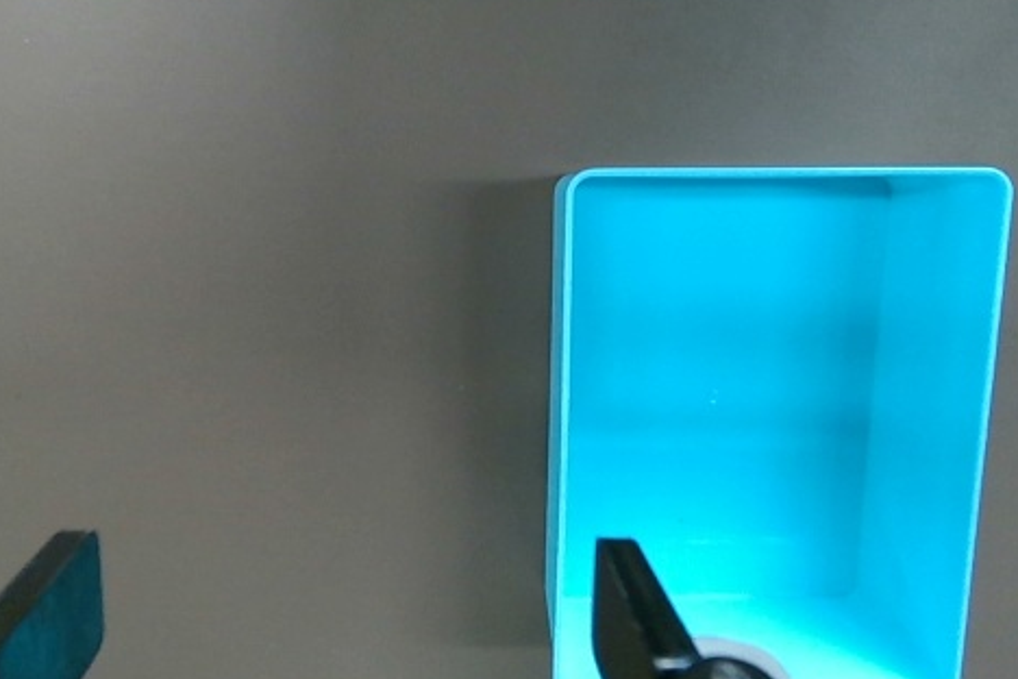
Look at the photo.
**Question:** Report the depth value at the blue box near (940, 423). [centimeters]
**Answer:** approximately 51.4 cm

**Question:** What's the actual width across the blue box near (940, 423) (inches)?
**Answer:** approximately 9.9 in

